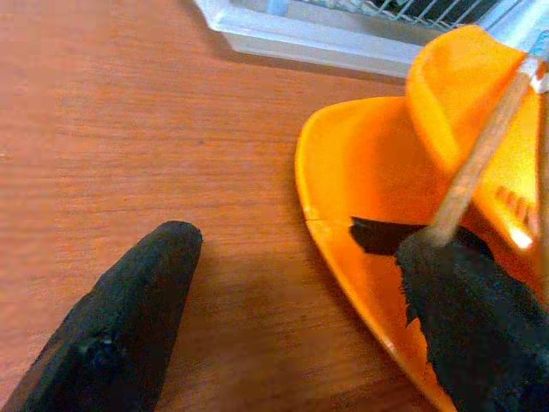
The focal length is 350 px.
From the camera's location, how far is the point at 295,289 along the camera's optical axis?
0.12 meters

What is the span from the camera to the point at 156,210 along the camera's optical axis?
0.12 meters

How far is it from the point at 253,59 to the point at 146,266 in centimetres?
17.1

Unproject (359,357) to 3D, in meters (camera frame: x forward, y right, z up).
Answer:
(0.113, 0.028, -0.051)

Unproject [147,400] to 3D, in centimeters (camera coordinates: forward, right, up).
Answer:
(6.9, -2.5, -4.0)

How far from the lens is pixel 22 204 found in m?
0.11

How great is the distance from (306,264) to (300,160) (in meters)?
0.04

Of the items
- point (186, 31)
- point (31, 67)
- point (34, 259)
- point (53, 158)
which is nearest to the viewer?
point (34, 259)

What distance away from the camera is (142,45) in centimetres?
18.4

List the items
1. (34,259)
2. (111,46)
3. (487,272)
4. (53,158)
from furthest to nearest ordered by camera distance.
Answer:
(111,46) → (53,158) → (34,259) → (487,272)

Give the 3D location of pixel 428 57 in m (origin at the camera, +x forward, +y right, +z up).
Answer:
(0.130, 0.059, 0.055)

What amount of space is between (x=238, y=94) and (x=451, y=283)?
0.476 ft

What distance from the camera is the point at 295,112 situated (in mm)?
189

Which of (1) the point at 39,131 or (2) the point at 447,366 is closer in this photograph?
(2) the point at 447,366

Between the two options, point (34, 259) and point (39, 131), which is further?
point (39, 131)

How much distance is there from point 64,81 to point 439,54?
0.16 meters

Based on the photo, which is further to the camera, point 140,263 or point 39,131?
point 39,131

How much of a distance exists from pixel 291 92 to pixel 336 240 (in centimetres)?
10.4

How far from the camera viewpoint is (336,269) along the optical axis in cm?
12.3

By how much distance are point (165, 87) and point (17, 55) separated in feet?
0.20

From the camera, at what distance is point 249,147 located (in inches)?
6.28

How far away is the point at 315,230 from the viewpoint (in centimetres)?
13.0

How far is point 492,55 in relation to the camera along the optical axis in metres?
0.14
